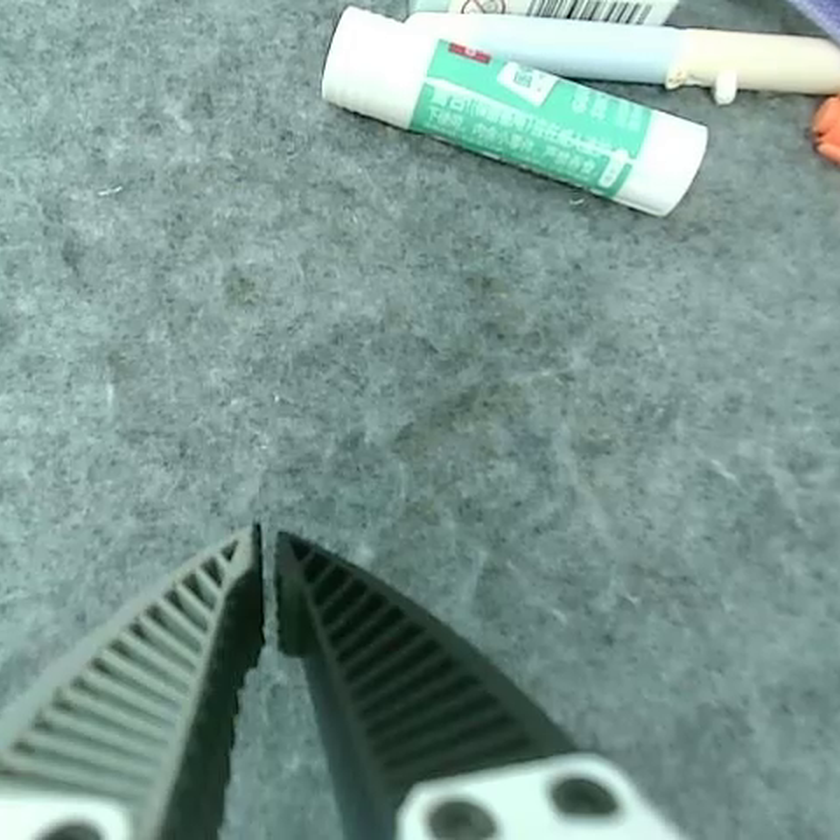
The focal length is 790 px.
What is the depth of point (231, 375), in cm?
16.1
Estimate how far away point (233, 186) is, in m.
0.17
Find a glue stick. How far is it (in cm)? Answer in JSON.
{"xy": [511, 109], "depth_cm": 16.4}
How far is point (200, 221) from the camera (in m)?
0.17
